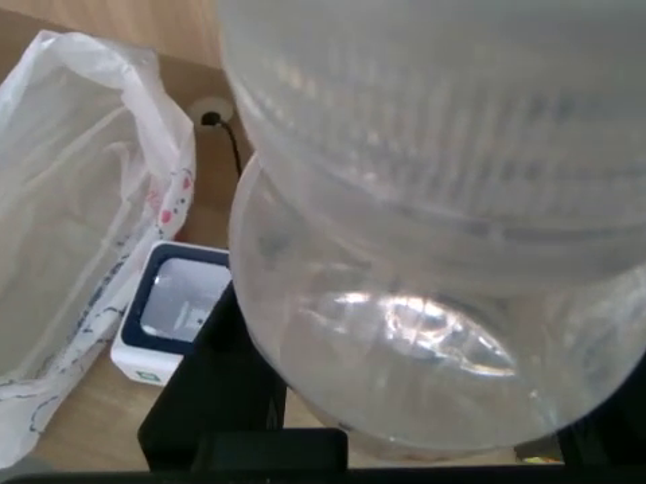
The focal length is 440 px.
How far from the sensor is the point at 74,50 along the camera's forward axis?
1.403 ft

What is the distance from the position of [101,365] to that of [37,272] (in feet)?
0.410

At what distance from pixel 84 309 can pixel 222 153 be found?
234mm

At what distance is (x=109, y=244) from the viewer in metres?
0.487

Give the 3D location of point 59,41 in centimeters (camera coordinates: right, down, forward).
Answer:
(-23.7, -18.3, 42.1)

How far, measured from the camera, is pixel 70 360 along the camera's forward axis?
372 mm

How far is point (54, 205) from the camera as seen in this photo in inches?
19.66

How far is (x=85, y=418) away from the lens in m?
0.406

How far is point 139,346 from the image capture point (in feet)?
1.248

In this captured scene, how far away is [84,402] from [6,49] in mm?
579

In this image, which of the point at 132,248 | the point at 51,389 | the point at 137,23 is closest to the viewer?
the point at 51,389

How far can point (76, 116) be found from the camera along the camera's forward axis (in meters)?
0.487

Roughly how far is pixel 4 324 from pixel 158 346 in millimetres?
175

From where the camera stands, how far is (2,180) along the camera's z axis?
444 mm

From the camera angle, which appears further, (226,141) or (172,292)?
(226,141)

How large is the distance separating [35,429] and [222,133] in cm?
37.0

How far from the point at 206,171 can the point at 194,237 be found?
98 millimetres

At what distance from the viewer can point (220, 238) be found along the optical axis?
0.485m

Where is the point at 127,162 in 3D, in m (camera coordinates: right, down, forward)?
(-0.224, -0.092, 0.529)

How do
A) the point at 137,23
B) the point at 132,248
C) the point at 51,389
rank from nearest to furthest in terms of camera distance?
the point at 51,389, the point at 132,248, the point at 137,23

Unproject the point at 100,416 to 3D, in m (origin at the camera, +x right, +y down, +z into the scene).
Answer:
(-0.195, 0.154, 0.408)

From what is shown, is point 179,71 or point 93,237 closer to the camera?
point 93,237
